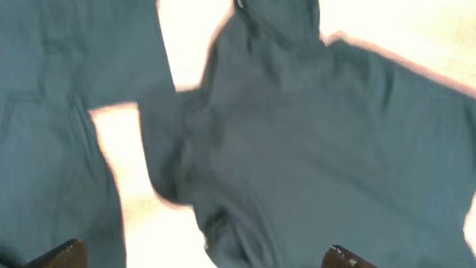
the black garment at (315, 151) left/right of gripper:
Right.
the black garment at (315, 151) observed depth:
0.447 metres.
